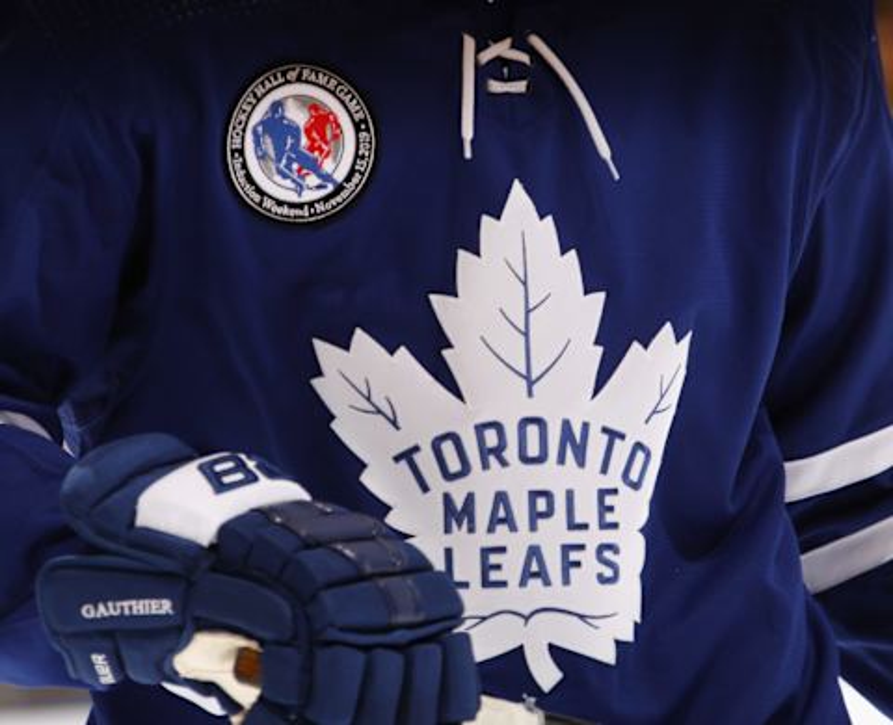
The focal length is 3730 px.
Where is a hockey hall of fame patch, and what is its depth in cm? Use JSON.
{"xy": [300, 144], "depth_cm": 206.6}
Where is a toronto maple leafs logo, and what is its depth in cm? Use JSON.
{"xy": [518, 447], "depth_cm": 209.5}
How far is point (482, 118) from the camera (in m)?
2.095
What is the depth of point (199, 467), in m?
1.871
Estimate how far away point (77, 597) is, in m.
1.864
